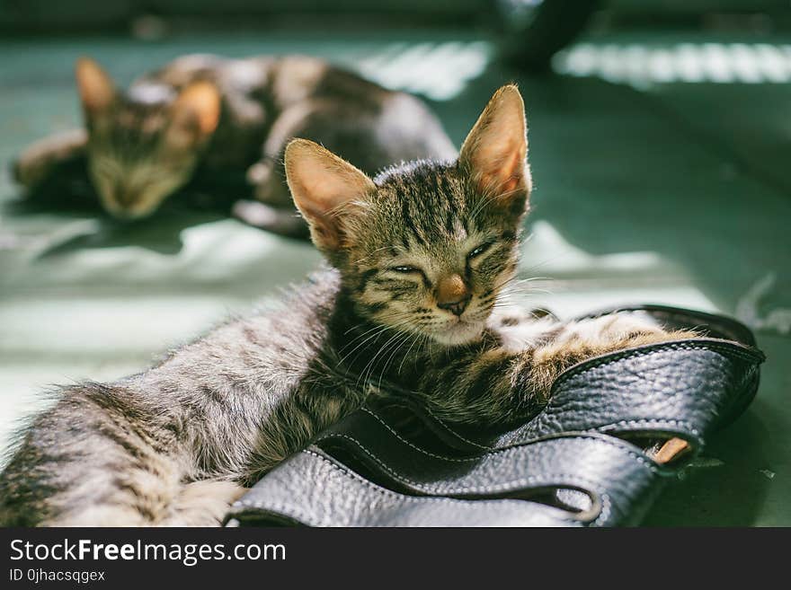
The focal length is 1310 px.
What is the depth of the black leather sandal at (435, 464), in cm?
38.6
